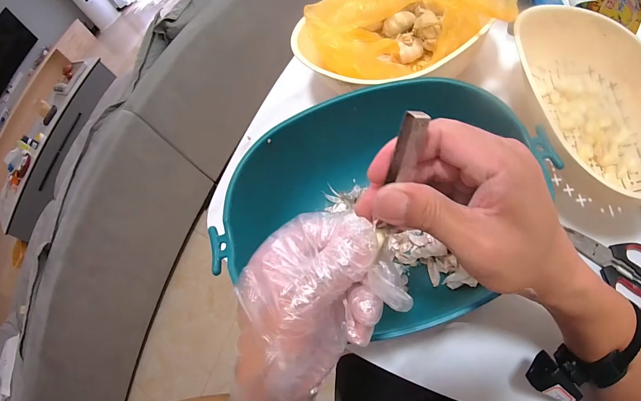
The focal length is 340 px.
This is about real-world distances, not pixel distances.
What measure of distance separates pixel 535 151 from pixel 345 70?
9.26 inches

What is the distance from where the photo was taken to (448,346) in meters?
0.310

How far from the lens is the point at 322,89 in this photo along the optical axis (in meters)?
0.513

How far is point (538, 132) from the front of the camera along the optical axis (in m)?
0.269

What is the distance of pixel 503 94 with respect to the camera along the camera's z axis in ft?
1.368

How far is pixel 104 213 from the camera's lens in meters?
0.964

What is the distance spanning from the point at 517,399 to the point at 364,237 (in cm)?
27.6

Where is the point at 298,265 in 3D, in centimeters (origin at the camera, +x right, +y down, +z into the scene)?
(-1.4, 3.9, 19.7)

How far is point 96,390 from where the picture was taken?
3.321 feet

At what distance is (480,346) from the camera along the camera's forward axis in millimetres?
298

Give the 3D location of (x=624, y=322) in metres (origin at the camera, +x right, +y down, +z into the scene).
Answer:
(0.221, 0.084, 0.155)

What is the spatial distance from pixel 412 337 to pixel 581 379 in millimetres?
187

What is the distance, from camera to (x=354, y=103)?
35.2cm

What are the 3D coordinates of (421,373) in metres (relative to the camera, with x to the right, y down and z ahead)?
(0.105, 0.184, 0.311)

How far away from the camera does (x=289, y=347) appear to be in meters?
0.178
